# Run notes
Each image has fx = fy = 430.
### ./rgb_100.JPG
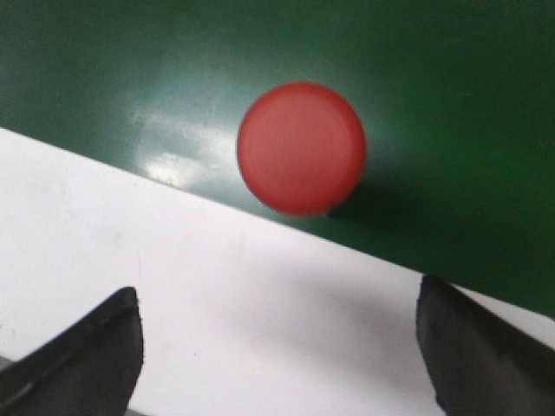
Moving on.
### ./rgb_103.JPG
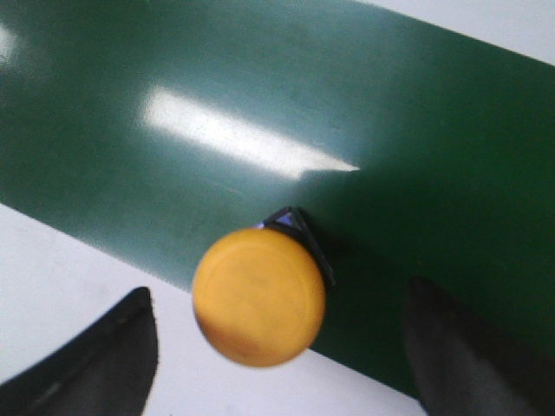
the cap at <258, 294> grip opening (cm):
3
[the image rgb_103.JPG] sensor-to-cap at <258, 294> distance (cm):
11
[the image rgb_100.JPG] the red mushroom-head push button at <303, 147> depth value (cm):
9
